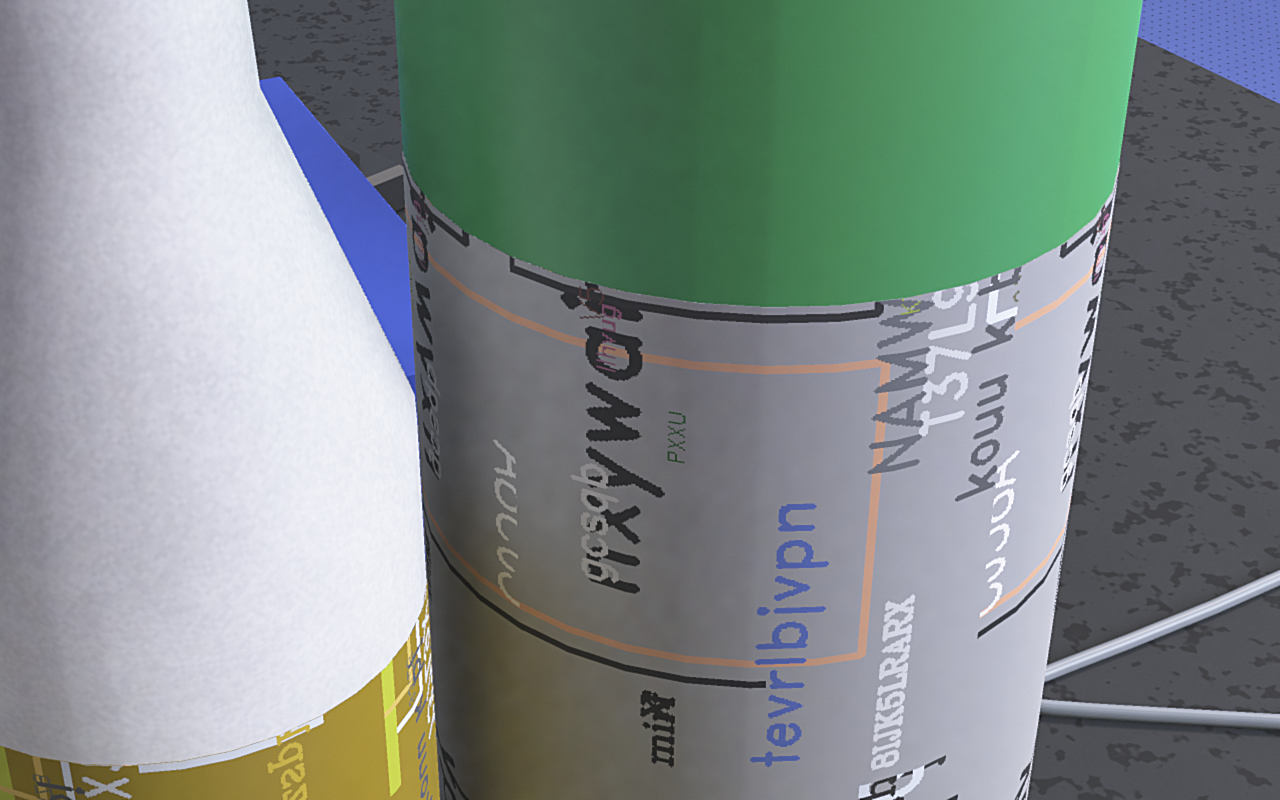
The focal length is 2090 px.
Which object lies further away from the lens, point (836, 57) or point (1031, 372)?
A) point (1031, 372)
B) point (836, 57)
A)
Which object lies further away from the lens, point (1182, 621) or point (1072, 234)?
A) point (1072, 234)
B) point (1182, 621)
B)
Which object lies further away from the lens, point (890, 431) or point (499, 700)?
A) point (890, 431)
B) point (499, 700)
B)
distance from camera to point (470, 578)?
A) 15.6 cm
B) 26.5 cm
B)
What is the Euclidean distance between point (1182, 621) and point (836, 57)?
A) 37.1 cm
B) 24.6 cm
C) 56.1 cm
D) 84.9 cm
B)
